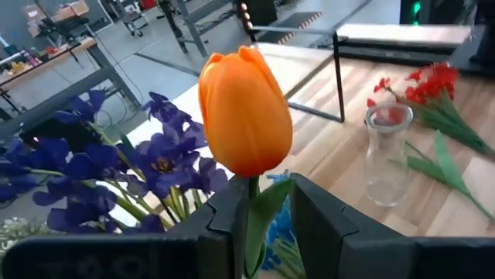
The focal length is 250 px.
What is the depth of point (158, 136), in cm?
13.2
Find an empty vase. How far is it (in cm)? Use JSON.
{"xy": [386, 151], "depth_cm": 29.6}
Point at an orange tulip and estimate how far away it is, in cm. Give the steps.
Position in the image: (246, 109)
Endpoints: (231, 54), (259, 174)
Size in the image = sqrt((259 - 231)**2 + (174 - 54)**2) = 123 px
True size ~ 4.2 cm
Distance from the camera = focal length * true size / size in the image = 250 * 4.2 / 123 = 8.5 cm
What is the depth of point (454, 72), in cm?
41.8
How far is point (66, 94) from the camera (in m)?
2.463
